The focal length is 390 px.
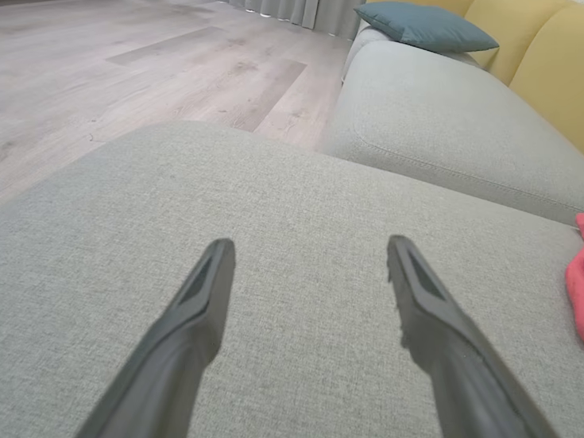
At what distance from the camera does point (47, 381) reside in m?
0.186

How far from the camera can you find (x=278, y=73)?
2.009 meters

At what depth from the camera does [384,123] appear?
26.33 inches

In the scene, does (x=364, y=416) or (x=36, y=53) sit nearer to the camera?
(x=364, y=416)

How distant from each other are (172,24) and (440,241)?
252.0cm

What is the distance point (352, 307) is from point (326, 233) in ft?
0.253

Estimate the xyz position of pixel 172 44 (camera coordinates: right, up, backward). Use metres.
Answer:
(-0.620, 0.908, -2.020)

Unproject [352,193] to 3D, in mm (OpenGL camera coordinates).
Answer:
(60, 25, -380)

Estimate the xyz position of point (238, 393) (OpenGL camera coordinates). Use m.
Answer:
(-0.026, -0.087, -0.195)

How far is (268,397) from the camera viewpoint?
196mm

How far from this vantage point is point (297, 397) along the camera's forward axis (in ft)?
0.650

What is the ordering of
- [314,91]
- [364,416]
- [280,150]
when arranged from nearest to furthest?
[364,416] → [280,150] → [314,91]

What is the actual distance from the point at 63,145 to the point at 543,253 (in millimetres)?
1095

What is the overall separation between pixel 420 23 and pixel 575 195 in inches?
46.42

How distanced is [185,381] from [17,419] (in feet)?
0.506

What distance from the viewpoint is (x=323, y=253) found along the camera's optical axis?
290 mm

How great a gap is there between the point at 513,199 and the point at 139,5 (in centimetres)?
280.2

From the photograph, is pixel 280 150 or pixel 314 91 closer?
pixel 280 150

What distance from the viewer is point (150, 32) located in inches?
82.81

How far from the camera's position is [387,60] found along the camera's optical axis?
3.627ft

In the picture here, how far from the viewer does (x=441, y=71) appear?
1131mm

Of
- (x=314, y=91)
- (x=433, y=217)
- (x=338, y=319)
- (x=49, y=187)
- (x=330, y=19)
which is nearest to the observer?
(x=338, y=319)

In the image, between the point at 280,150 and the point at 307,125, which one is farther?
the point at 307,125
